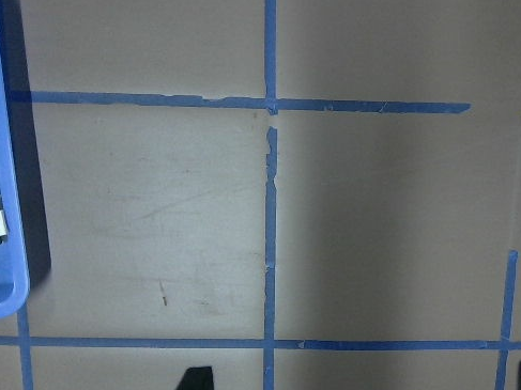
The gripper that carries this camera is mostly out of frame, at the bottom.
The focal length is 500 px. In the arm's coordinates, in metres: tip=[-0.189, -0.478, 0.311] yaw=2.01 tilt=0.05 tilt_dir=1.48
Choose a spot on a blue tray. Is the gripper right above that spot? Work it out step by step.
Blue tray: pixel (3, 268)
Where the gripper would land: (323, 209)
Gap right in the picture ≈ -0.306 m
Gap up in the picture ≈ -0.047 m
Picture right, in the arm's axes = (cos(yaw), sin(yaw)) = (cos(2.01), sin(2.01)) = (-0.425, 0.905)
Picture up, in the arm's axes = (-sin(yaw), cos(yaw)) = (-0.905, -0.425)
Move = gap right × picture right + gap up × picture up = -0.306 × (-0.425, 0.905) + (-0.047) × (-0.905, -0.425) = (0.173, -0.257) m
New position = tip + move = (-0.189, -0.478) + (0.173, -0.257) = (-0.016, -0.735) m
Distance to move = √(0.173² + (-0.257)²) = 0.310 m
Lined up (within 0.02 m)? 0.310 ≥ 0.02, so no
